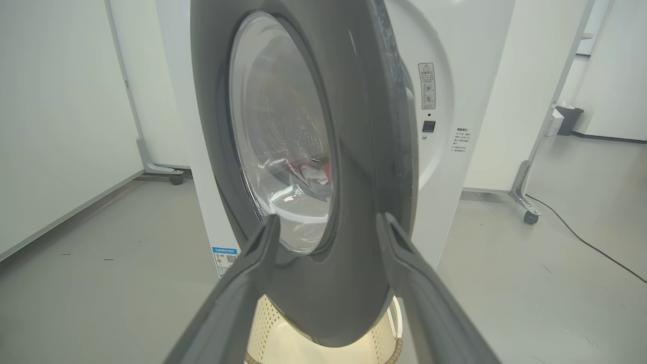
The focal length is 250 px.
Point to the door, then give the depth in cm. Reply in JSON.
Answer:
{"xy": [353, 166], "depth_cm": 13.3}

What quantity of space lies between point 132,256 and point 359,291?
2.690 ft

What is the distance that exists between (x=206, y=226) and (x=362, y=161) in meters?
0.53

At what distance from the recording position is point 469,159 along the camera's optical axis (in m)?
0.45

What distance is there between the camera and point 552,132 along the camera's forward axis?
92.19 inches

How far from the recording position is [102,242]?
2.510 ft

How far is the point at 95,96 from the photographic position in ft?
2.79

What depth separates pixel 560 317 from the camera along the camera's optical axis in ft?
1.92

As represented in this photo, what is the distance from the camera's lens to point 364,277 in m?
0.16

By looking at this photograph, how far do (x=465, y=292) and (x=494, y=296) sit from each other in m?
0.08

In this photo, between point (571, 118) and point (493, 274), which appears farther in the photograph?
point (571, 118)

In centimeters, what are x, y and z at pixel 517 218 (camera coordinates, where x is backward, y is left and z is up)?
(-99.9, -80.1, -16.4)

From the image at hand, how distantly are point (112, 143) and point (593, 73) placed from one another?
12.210ft

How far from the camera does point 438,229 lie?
0.52 meters

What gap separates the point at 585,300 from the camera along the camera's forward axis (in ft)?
2.08

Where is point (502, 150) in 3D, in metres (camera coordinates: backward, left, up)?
(-0.998, -0.736, 0.113)

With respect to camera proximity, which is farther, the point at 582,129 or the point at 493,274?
the point at 582,129

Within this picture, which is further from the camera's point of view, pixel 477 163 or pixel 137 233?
pixel 477 163
